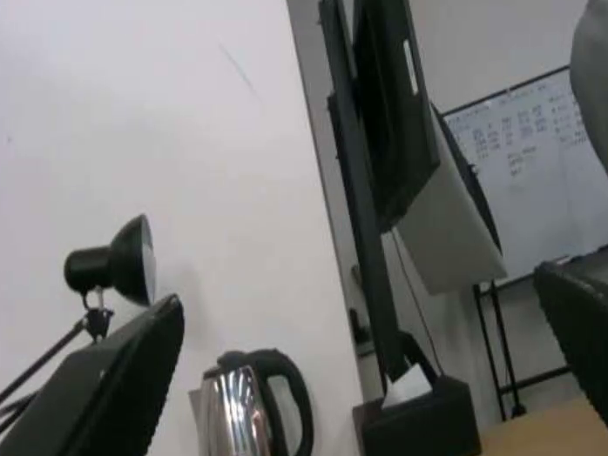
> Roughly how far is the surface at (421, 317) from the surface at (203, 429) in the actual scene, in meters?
2.278 meters
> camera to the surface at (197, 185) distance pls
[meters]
0.889 meters
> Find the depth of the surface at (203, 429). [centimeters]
72.2 centimeters
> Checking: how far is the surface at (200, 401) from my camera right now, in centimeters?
73.6 centimeters
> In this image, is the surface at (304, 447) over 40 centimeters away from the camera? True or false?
True
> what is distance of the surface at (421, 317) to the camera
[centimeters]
278.6 centimeters
